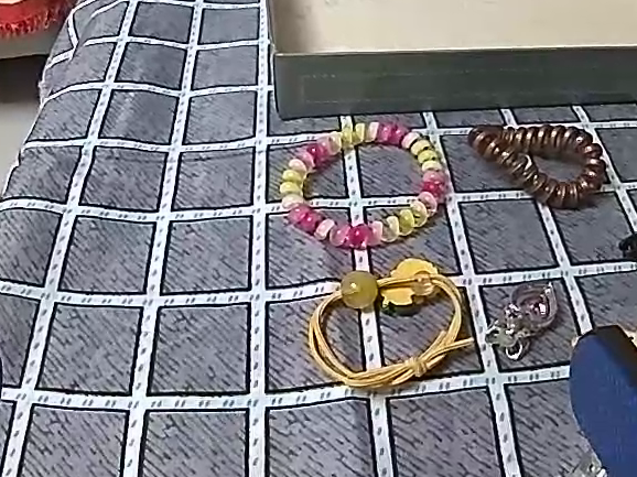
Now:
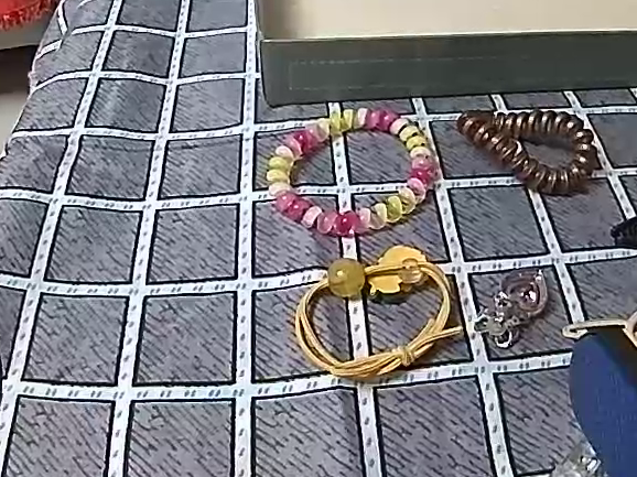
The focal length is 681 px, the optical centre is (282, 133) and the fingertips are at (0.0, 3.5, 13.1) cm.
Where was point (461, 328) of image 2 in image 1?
[472, 340]
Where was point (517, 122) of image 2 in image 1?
[527, 137]
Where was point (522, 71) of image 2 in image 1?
[531, 85]
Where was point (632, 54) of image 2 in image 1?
out of view
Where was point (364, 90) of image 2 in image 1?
[374, 104]
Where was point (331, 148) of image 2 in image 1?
[343, 161]
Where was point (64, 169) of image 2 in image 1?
[78, 179]
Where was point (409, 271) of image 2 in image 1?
[421, 284]
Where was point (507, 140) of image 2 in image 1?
[517, 154]
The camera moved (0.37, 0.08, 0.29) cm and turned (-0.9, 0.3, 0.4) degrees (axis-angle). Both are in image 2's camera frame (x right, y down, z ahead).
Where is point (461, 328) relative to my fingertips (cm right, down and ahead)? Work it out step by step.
Match in image 1: (472, 340)
Lens distortion: too large to triangulate
Estimated depth ≈ 21.1 cm
Right of the camera ≈ 5.8 cm
Down from the camera ≈ 6.4 cm
From the fingertips = (right, down, depth) - fingertips = (5.8, 6.4, 21.1) - (0.0, 3.5, 13.1) = (5.8, 2.9, 8.0) cm
Between the fingers? no
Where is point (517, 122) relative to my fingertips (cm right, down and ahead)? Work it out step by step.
Match in image 1: (527, 137)
Lens distortion: small
Corrected for the turn = (527, 137) rotated by (0.9, -0.3, -0.4) degrees = (523, 125)
Parallax in x = 523 - 517 = 6 px, too small to triangulate
Estimated depth ≈ 28.6 cm
Right of the camera ≈ 10.3 cm
Down from the camera ≈ -0.5 cm
From the fingertips = (right, down, depth) - fingertips = (10.3, -0.5, 28.6) - (0.0, 3.5, 13.1) = (10.3, -4.0, 15.5) cm
Between the fingers? no
